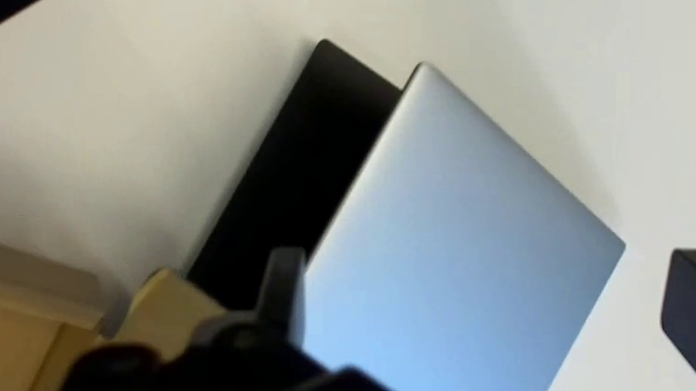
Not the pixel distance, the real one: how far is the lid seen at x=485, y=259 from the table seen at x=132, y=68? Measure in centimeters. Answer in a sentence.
The estimated distance from the table seen at x=132, y=68 to the lid seen at x=485, y=259 is 16.9 cm.
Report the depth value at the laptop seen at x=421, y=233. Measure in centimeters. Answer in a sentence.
From the lens, the laptop seen at x=421, y=233 is about 26.2 cm away.
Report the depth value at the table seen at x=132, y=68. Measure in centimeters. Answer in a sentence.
The camera sees the table seen at x=132, y=68 at a depth of 27.1 cm.
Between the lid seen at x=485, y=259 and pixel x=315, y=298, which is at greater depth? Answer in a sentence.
Given the lid seen at x=485, y=259 and pixel x=315, y=298, the farther one from the lens is the lid seen at x=485, y=259.
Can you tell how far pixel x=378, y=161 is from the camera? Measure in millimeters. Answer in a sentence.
Pixel x=378, y=161 sits 237 mm from the camera.
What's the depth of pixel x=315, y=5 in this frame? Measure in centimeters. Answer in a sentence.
Seen from the camera, pixel x=315, y=5 lies at a depth of 29.6 cm.
